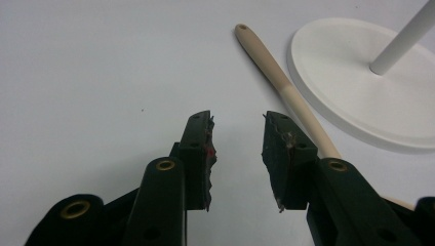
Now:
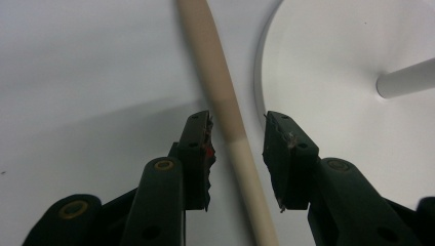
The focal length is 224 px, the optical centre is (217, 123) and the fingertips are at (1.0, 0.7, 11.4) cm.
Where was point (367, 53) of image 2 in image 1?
[355, 53]
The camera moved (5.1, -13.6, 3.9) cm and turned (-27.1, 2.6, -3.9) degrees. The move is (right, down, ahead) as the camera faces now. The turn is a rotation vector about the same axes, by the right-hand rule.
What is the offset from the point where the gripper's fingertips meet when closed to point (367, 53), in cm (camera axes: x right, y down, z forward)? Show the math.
In image 1: (355, 53)
Lens distortion: small
With the camera's turn undone = (355, 53) rotated by (27.1, -2.6, 3.9) degrees = (391, -77)
Shift in y = -77 - 53 = -130 px
Pixels from centre = -77 - 123 = -200 px
Depth = (focal length × move down - pixels from centre × move ahead) / shift = (224 × (-13.6) - (-200) × 3.9) / (-130) = (-3046.4 - (-780)) / (-130) = -2266.4 / (-130) = 17.4 cm
Right of the camera ≈ 11.8 cm
Down from the camera ≈ -5.5 cm
Offset = (right, down, depth) - fingertips = (11.8, -5.5, 17.4) - (1.0, 0.7, 11.4) = (10.8, -6.2, 6.0) cm
Between the fingers? no
